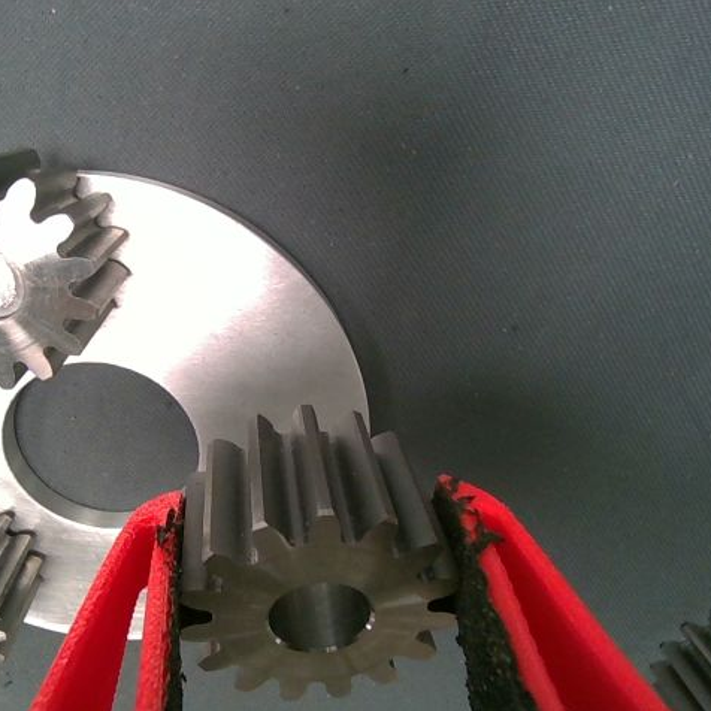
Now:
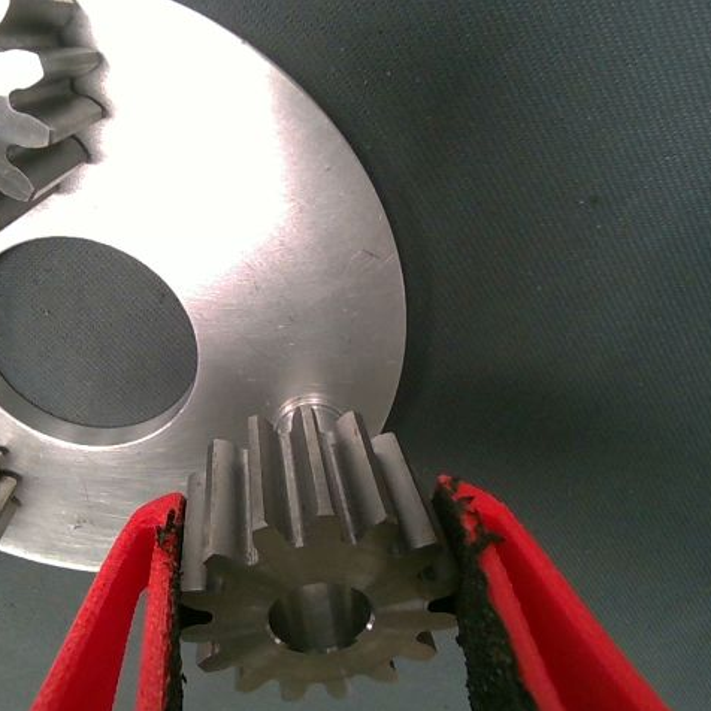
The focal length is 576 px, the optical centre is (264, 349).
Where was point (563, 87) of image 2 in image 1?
[481, 246]
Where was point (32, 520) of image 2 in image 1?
[52, 594]
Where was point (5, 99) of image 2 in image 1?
[64, 287]
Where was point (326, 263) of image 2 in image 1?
[302, 380]
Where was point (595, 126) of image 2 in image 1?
[508, 273]
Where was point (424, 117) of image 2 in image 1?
[376, 269]
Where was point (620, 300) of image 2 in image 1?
[540, 402]
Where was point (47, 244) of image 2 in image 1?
[75, 367]
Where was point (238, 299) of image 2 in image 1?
[232, 409]
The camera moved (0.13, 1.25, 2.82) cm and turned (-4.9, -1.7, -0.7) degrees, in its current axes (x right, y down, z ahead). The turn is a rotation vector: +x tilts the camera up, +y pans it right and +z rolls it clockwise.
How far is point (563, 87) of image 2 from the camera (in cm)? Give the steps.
In image 1: (481, 246)
Lens distortion: small
Corrected for the turn = (481, 246) rotated by (4.9, 1.7, 0.7) degrees = (507, 196)
Disparity in y = 196 - 87 = 109 px
Pixels from centre = 196 - 349 = -153 px
Depth = (focal length * move down - pixels from centre * move ahead) / disparity = (576 * 1.25 - (-153) * 2.82) / 109 = (720 - (-431.46)) / 109 = 1151.46 / 109 = 10.6 cm
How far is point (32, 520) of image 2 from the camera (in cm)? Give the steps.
In image 1: (52, 594)
Lens distortion: small
Corrected for the turn = (52, 594) rotated by (4.9, 1.7, 0.7) degrees = (75, 533)
Disparity in x = 75 - 32 = 43 px
Pixels from centre = 75 - 264 = -189 px
Depth = (focal length * move right - pixels from centre * move ahead) / disparity = (576 * 0.13 - (-189) * 2.82) / 43 = (74.88 - (-532.98)) / 43 = 607.86 / 43 = 14.1 cm
